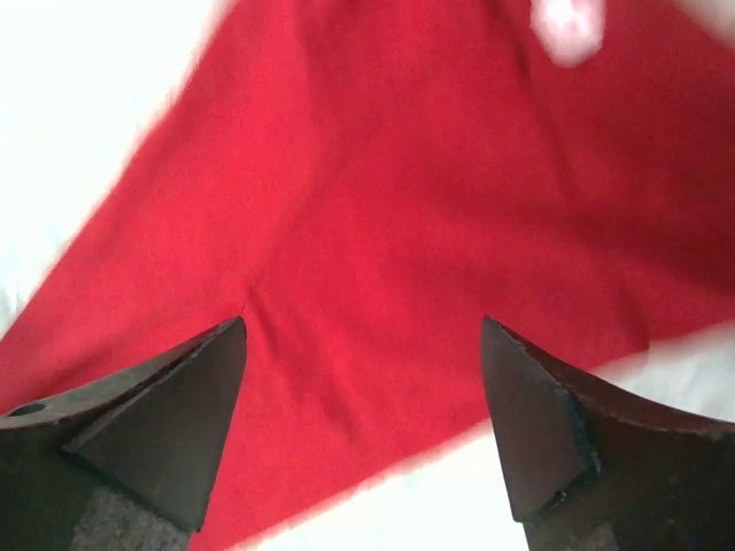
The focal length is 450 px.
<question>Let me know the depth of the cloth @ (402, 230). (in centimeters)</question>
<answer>23.5 centimeters</answer>
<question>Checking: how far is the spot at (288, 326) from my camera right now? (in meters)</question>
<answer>0.275 meters</answer>
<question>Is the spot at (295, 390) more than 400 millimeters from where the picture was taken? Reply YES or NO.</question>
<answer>NO</answer>
